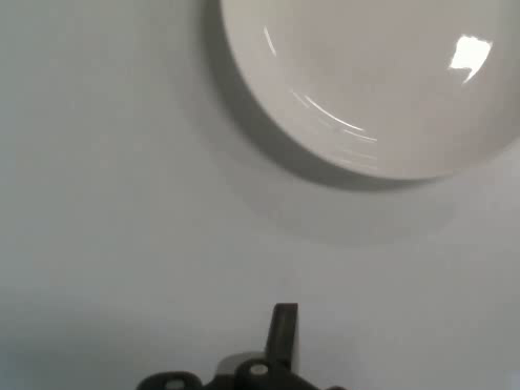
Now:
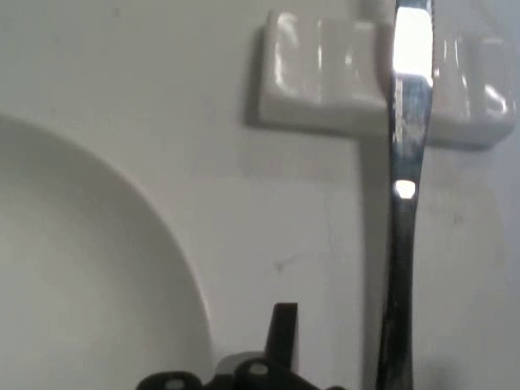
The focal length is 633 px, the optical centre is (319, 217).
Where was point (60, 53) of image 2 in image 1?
out of view
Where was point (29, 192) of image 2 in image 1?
out of view
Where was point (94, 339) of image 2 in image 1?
out of view
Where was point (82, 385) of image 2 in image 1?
[487, 12]
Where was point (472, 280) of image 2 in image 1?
out of view
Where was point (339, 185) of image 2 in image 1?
out of view
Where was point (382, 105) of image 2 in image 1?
out of view
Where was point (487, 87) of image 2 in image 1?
out of view
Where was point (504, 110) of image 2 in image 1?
out of view
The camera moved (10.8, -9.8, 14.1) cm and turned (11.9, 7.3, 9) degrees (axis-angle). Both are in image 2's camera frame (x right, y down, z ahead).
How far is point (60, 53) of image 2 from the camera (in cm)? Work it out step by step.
In image 1: out of view, so can't triangulate
Estimated depth ≈ 24.4 cm
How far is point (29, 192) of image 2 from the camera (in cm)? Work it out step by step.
In image 1: out of view, so can't triangulate
Estimated depth ≈ 21.7 cm
